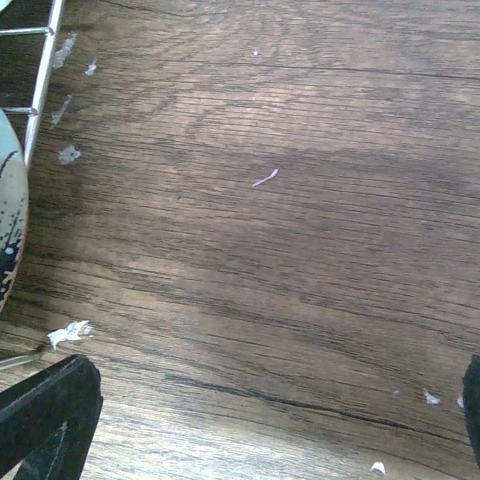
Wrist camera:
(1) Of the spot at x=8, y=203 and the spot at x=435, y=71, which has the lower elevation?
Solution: It's the spot at x=435, y=71.
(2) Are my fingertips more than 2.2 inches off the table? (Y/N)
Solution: N
